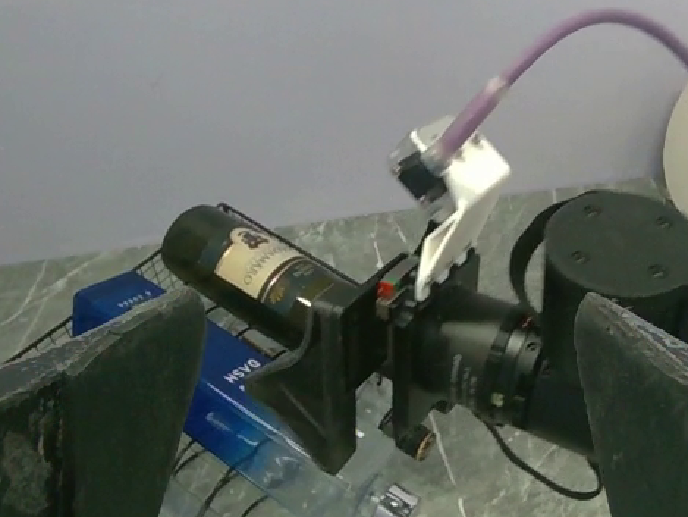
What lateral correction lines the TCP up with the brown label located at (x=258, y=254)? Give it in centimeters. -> Something like 12.8 centimeters left.
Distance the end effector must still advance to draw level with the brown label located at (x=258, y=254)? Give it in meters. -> It's 0.236 meters.
